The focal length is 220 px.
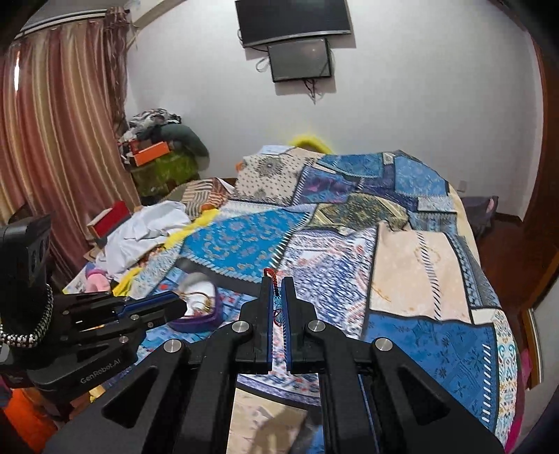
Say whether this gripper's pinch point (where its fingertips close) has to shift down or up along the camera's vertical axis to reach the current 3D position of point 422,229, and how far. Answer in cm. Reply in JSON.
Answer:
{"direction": "up", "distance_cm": 4.1}

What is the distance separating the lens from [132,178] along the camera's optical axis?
159.2 cm

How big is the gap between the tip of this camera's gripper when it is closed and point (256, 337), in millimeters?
54

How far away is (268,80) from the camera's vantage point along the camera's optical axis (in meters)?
1.253

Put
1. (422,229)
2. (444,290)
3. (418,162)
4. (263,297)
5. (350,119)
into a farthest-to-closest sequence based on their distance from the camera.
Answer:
(350,119)
(418,162)
(422,229)
(444,290)
(263,297)

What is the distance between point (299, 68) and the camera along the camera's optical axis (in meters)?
1.080

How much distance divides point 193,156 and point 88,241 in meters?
1.202

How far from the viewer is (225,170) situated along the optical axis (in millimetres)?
1822

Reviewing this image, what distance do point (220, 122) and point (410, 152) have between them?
1.462 m

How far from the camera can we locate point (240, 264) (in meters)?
0.393

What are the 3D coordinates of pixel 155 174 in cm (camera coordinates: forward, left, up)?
(147.0, 90.8, 44.5)

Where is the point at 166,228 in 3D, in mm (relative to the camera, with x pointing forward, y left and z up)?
(823, 442, 10)

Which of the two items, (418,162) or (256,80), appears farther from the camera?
(256,80)

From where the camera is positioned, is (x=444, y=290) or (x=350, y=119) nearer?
(x=444, y=290)

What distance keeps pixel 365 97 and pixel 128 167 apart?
6.194 ft

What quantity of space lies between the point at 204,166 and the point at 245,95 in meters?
0.779

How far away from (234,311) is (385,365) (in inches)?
10.99

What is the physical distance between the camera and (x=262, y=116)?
1438 mm

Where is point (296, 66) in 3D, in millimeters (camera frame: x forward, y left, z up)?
(1077, -155, 1052)

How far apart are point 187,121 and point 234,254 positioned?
5.638 feet

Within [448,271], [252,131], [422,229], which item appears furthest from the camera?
[252,131]

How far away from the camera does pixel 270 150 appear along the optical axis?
82.1 cm

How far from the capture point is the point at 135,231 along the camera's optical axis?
79.2cm

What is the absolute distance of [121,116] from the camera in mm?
1529

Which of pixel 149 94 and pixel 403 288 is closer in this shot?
pixel 403 288

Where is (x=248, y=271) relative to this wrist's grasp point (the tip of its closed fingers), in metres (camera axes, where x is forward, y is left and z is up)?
(0.247, 0.044, -0.036)

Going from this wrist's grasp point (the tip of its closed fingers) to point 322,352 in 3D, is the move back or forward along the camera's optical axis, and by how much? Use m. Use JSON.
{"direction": "back", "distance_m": 0.061}
